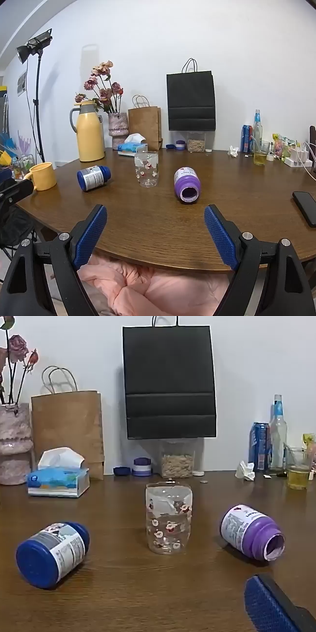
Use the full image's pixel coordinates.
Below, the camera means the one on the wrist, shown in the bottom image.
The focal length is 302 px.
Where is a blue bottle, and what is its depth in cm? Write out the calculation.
Location: (53, 553)
Endpoints: (36, 532), (72, 572)
Size in pixels = sqrt((72 - 36)^2 + (572 - 532)^2) = 54 px
True size ≈ 6.4 cm
Depth = focal length * true size / size in pixels = 302 * 6.4 / 54 = 35.8 cm
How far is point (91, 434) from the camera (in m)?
0.87
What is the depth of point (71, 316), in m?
0.82
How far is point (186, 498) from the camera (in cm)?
40.0
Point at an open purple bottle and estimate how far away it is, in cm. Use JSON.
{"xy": [253, 532], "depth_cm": 36.7}
